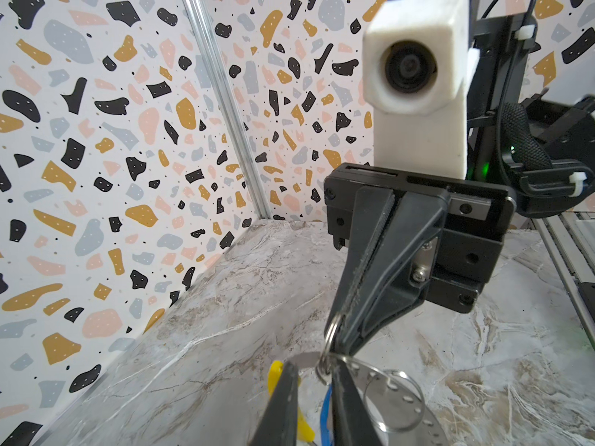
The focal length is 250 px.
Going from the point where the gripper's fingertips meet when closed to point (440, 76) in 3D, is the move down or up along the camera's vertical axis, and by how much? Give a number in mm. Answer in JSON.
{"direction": "up", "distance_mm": 103}

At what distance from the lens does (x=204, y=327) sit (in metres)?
0.495

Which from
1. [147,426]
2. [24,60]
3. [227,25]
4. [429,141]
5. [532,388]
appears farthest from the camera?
[227,25]

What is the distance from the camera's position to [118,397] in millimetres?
415

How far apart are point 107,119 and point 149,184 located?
0.129 metres

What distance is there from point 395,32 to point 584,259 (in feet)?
1.880

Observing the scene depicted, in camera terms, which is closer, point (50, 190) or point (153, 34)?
point (50, 190)

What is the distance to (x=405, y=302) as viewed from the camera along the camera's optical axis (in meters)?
0.135

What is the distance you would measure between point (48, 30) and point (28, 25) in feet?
0.070

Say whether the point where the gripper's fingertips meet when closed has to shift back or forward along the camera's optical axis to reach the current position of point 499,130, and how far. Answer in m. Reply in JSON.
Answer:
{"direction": "forward", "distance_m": 0.080}

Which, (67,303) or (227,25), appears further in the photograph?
(227,25)

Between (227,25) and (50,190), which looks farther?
(227,25)

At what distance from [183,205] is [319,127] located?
388 millimetres

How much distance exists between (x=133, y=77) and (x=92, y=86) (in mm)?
81

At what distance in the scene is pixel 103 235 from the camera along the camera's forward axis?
0.492 metres

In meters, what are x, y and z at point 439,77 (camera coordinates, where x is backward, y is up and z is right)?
(-0.087, 0.048, 0.050)

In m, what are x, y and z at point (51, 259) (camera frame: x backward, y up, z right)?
(-0.431, -0.057, -0.400)

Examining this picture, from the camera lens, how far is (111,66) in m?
0.503

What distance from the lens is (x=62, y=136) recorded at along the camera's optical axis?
0.443 metres

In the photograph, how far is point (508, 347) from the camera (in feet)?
1.046

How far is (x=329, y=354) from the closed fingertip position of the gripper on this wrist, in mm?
11

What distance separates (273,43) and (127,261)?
21.97 inches

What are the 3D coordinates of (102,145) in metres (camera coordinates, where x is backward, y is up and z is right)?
(-0.491, 0.132, -0.358)

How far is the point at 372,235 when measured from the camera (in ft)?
0.389

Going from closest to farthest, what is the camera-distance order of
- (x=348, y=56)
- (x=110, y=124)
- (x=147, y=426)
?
(x=147, y=426) → (x=110, y=124) → (x=348, y=56)

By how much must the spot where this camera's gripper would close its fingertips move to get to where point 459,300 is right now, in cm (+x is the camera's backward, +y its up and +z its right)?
(-4.6, 1.3, 8.9)

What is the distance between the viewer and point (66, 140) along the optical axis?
44.8cm
